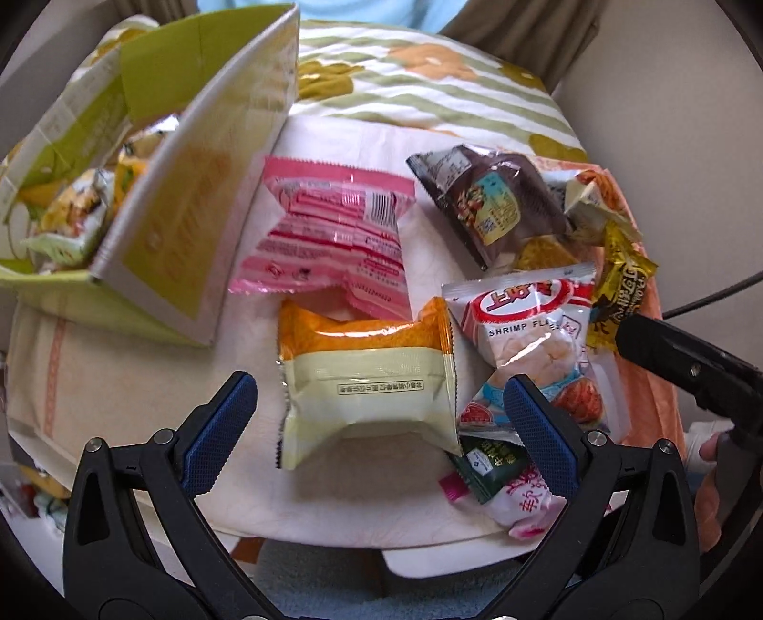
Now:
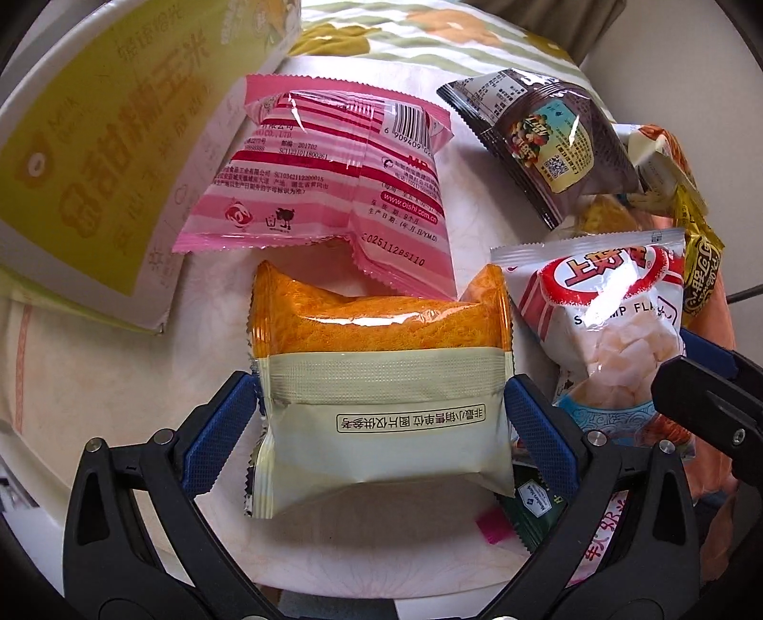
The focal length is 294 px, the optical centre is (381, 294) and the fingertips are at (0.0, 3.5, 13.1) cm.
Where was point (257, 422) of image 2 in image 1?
[283, 403]
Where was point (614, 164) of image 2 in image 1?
[544, 213]
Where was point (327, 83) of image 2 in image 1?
[325, 169]
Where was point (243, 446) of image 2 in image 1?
[274, 419]
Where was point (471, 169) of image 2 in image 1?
[430, 223]
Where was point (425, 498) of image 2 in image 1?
[400, 461]
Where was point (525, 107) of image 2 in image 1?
[469, 179]
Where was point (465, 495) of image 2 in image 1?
[428, 458]
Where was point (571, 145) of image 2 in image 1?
[500, 208]
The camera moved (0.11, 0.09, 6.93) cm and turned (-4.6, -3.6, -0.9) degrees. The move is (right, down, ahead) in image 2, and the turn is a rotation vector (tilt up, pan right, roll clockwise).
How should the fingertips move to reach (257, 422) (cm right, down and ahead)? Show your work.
Match in image 1: (283, 403)
Lens distortion: too large to triangulate
Depth: about 11.5 cm
Right of the camera: about -5.6 cm
Down from the camera: about 5.8 cm
From the fingertips = (right, down, depth) - fingertips = (-5.6, 5.8, 11.5) - (0.0, 3.5, 13.1) = (-5.6, 2.3, -1.6) cm
Is that point where the fingertips would close? no
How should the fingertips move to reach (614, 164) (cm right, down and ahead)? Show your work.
Match in image 1: (544, 213)
Lens distortion: too large to triangulate
Depth: about 13.1 cm
Right of the camera: about 15.1 cm
Down from the camera: about -8.4 cm
From the fingertips = (right, down, depth) - fingertips = (15.1, -8.4, 13.1) - (0.0, 3.5, 13.1) = (15.1, -11.9, 0.0) cm
Is that point where the fingertips would close? no
